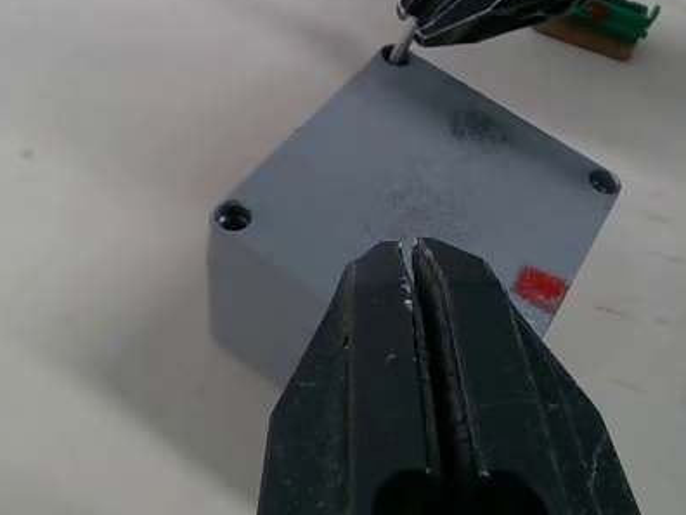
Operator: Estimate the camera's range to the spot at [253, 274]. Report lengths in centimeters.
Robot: ~14.8 cm
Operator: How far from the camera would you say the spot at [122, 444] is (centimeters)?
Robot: ~16.7 cm
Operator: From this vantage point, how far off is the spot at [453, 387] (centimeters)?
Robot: ~6.6 cm
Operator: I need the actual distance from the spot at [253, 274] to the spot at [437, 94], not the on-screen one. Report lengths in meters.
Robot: ~0.065 m
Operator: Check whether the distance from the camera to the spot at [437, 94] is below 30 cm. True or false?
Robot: True
